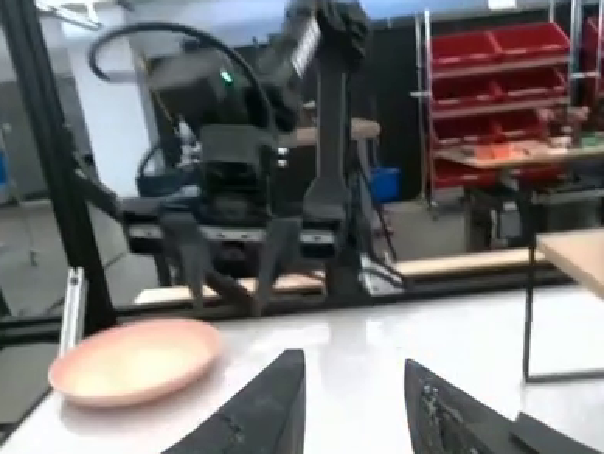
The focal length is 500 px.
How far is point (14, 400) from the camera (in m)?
2.201
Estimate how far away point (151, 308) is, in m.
0.740
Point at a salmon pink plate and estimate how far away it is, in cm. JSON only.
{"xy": [135, 363], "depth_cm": 59.2}
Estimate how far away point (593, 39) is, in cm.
338.8
